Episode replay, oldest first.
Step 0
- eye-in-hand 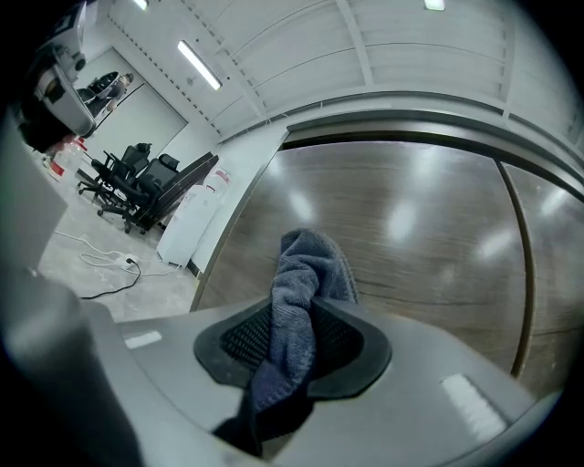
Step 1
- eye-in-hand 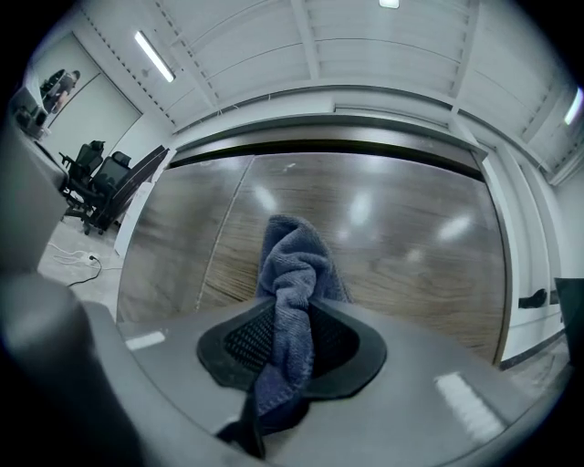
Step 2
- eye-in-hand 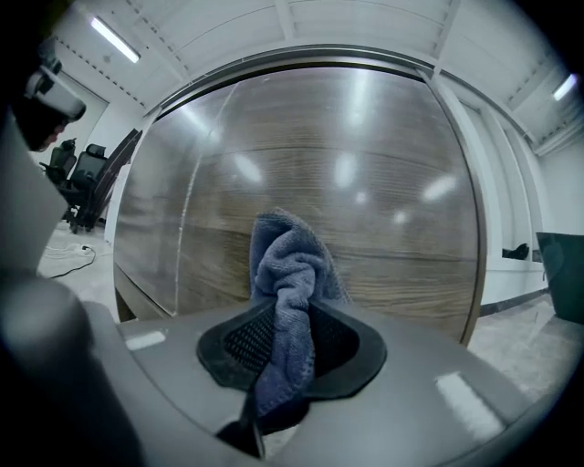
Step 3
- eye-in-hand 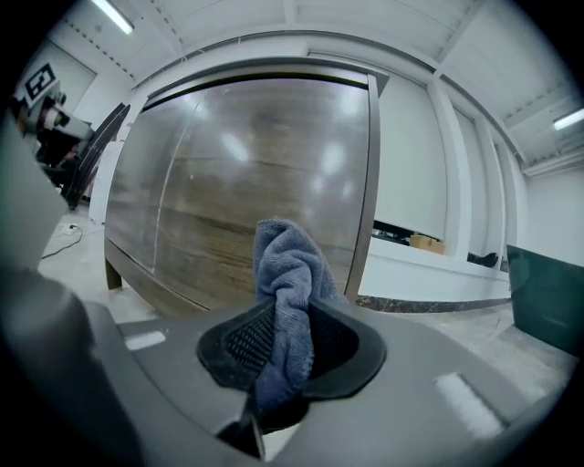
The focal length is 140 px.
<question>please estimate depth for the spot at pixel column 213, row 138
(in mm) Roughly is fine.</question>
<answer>202 millimeters</answer>
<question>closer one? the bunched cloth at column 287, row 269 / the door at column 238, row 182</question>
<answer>the bunched cloth</answer>
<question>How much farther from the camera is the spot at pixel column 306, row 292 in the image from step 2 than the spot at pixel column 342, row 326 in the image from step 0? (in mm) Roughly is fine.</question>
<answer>26 millimeters</answer>
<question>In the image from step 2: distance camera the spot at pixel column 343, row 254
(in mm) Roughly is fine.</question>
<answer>111 millimeters</answer>
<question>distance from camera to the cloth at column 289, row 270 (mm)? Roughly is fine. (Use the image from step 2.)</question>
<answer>100 millimeters</answer>
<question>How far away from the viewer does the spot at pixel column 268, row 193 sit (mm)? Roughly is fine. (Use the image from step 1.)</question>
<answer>162 millimeters</answer>
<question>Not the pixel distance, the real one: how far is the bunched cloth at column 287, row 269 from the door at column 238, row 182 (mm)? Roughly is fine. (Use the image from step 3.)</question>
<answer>163 millimeters</answer>
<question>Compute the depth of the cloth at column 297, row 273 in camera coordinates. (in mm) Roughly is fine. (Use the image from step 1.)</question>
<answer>100 millimeters</answer>
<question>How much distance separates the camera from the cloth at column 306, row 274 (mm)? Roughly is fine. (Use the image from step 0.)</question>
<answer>104 millimeters</answer>
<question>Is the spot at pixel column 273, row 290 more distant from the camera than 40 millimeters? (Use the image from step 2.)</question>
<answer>yes</answer>
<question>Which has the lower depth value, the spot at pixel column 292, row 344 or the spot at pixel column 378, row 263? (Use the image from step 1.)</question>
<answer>the spot at pixel column 292, row 344</answer>
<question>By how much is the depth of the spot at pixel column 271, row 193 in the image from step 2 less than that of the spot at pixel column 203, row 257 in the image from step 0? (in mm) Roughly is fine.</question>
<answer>964 millimeters</answer>
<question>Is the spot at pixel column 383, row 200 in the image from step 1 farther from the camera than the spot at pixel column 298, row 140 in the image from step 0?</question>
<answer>no</answer>
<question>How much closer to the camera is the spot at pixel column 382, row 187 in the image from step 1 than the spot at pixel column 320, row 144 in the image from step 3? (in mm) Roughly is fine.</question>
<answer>59 millimeters</answer>
